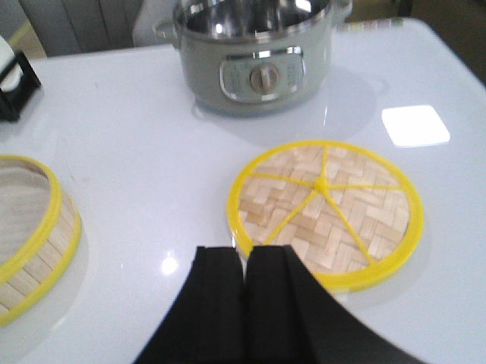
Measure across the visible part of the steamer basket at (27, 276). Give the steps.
Real size ≈ 16.0 cm
Edge pixels: (40, 163), (40, 298)
Size in the image = 298 - 163 = 135 px
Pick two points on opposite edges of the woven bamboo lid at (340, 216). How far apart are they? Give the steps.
Real size ≈ 21.4 cm
Edge pixels: (239, 176), (415, 246)
Size in the image = √((415 - 239)² + (246 - 176)²) = 189 px
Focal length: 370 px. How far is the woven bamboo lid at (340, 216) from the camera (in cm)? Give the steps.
Distance from the camera = focal length × real size / size in the image = 370 × 21.4 / 189 = 41.9 cm
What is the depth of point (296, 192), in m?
0.428
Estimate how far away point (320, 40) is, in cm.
53.5
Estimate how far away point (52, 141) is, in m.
0.599
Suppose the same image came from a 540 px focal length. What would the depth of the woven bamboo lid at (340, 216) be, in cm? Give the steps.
Distance from the camera = focal length × real size / size in the image = 540 × 21.4 / 189 = 61.1 cm
